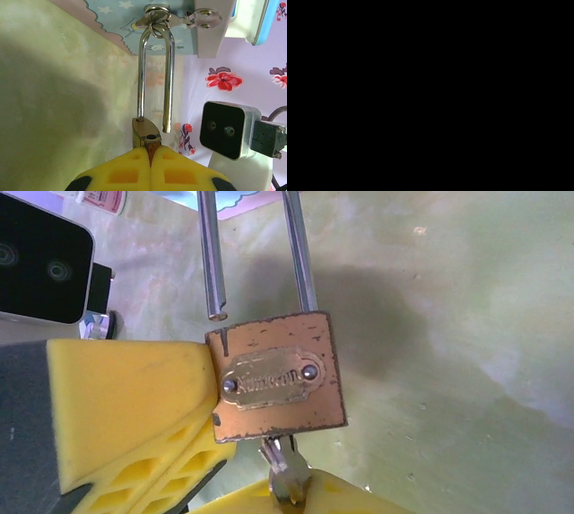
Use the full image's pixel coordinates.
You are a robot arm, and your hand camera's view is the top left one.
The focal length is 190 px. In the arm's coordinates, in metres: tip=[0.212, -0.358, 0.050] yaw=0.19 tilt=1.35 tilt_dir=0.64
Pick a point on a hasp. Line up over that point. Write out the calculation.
Hasp: at (160, 15)
Where the gripper would land: (81, 138)
Gap right in the picture ≈ -0.014 m (measured in the arm's xy plane; from this camera angle, the point appears right of the landing spot)
Gap up in the picture ≈ 0.060 m
Picture right, in the arm's axes = (cos(yaw), sin(yaw)) = (cos(0.19), sin(0.19)) = (0.982, 0.189)
Picture up, in the arm's axes = (-sin(yaw), cos(yaw)) = (-0.189, 0.982)
Move = gap right * picture right + gap up * picture up = -0.014 * (0.982, 0.189) + 0.060 * (-0.189, 0.982) = (-0.025, 0.056) m
New position = tip + move = (0.212, -0.358) + (-0.025, 0.056) = (0.187, -0.302) m
Length of the move = sqrt((-0.025)^2 + 0.056^2) = 0.061 m
Lined up to begin with (within 0.02 m)? 0.061 >= 0.02, so no
